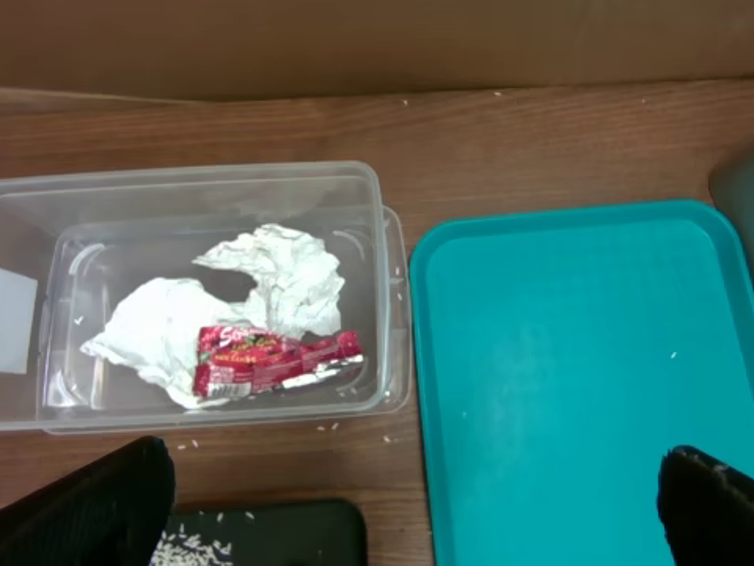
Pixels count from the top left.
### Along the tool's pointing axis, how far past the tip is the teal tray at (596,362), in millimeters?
304 mm

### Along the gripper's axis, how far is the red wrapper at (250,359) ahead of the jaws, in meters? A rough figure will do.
0.27 m

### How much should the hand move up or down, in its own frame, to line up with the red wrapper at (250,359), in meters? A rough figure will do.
Down 0.17 m

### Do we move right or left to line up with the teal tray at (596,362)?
Right

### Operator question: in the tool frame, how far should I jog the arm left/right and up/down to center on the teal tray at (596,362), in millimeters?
Right 156 mm, then down 188 mm

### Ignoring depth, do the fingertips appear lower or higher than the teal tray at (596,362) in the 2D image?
Lower

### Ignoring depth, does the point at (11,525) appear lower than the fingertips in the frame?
Yes

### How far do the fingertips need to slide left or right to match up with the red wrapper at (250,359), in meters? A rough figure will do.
Left 0.14 m

